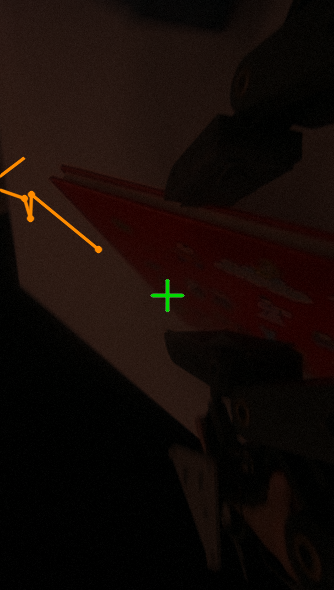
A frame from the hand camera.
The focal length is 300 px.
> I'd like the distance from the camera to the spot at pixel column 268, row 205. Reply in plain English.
Seen from the camera, the spot at pixel column 268, row 205 lies at a depth of 9.5 in.
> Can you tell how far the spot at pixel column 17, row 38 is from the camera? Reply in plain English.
Seen from the camera, the spot at pixel column 17, row 38 lies at a depth of 11.9 in.
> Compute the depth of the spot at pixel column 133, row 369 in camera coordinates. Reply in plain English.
The range from the camera to the spot at pixel column 133, row 369 is 20.0 in.
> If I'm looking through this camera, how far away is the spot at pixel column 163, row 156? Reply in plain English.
The picture puts the spot at pixel column 163, row 156 at a depth of 10.8 in.
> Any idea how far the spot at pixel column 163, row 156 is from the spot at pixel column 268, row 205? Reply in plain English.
The vector from the spot at pixel column 163, row 156 to the spot at pixel column 268, row 205 has a length of 4.2 in.
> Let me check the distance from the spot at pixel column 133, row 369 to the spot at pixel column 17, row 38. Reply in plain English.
The estimated distance from the spot at pixel column 17, row 38 to the spot at pixel column 133, row 369 is 17.5 in.
